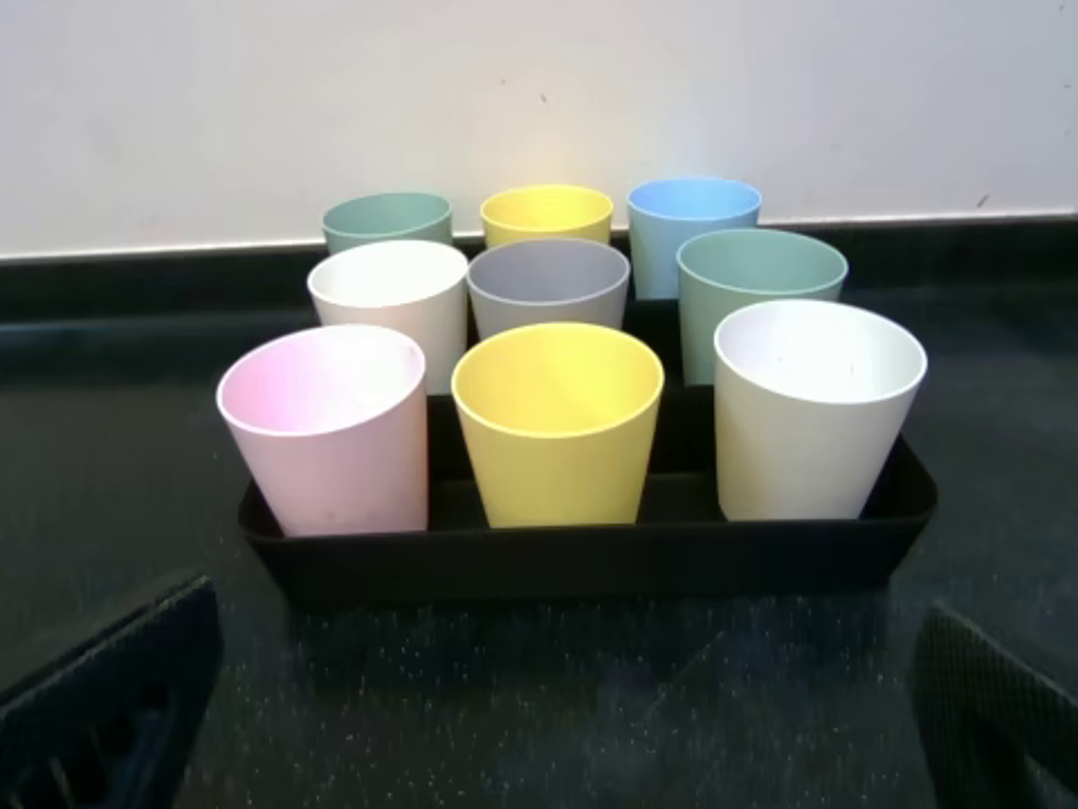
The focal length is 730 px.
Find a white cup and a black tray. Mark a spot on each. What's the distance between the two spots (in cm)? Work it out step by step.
White cup: pixel (816, 405), depth ≈ 23.9 cm
Black tray: pixel (589, 560), depth ≈ 26.6 cm
Difference in the image plane ≈ 9.2 cm
Depth difference = 26.6 − 23.9 = 2.7 cm
Distance = √(difference in the image plane² + depth difference²) = √(9.2² + 2.7²) = 9.6 cm
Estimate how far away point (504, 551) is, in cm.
26.2
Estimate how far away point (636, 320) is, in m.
0.405
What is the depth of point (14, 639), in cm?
28.3
